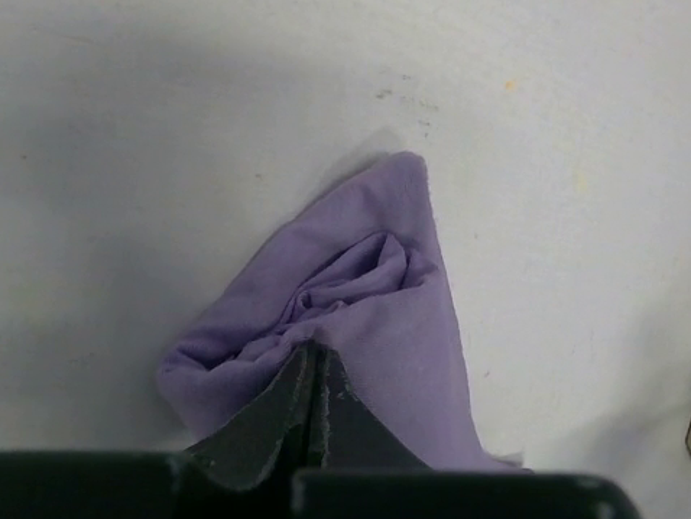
the surface at [667, 90] vs the surface at [112, 343] depth delta	15 cm
spatial distance the surface at [245, 126] to the surface at [112, 343]	6 cm
depth at the surface at [363, 310]	17 cm
sensor-to-surface at [245, 126] distance	15 cm
farther object (the surface at [521, 279] | the surface at [269, 396])	the surface at [521, 279]
viewer distance to the surface at [596, 96]	25 cm
